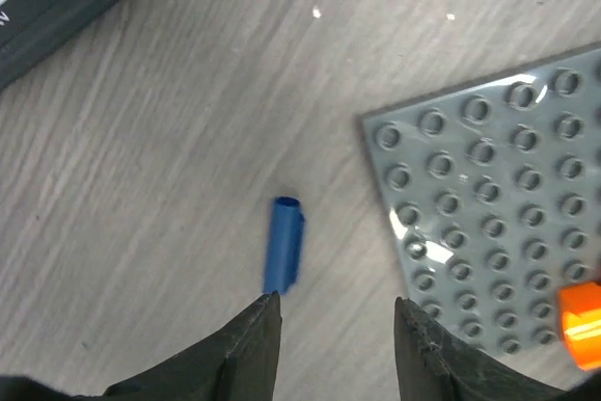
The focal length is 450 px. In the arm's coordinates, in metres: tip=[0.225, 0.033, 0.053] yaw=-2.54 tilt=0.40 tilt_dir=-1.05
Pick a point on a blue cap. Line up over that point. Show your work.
Blue cap: pixel (287, 218)
Spot straight below the gripper: (333, 244)
Gap right in the image ≈ -0.018 m
Gap up in the image ≈ 0.016 m
Image right, in the arm's axes = (cos(yaw), sin(yaw)) = (cos(-2.54), sin(-2.54)) = (-0.824, -0.566)
Image up, in the arm's axes = (-sin(yaw), cos(yaw)) = (0.566, -0.824)
Move = gap right × image right + gap up × image up = -0.018 × (-0.824, -0.566) + 0.016 × (0.566, -0.824) = (0.024, -0.003) m
Goal = tip + move = (0.225, 0.033) + (0.024, -0.003) = (0.249, 0.030) m
Length of the move = √(0.024² + (-0.003)²) = 0.024 m
Lined up before the move (within 0.02 m)? 0.024 ≥ 0.02, so no
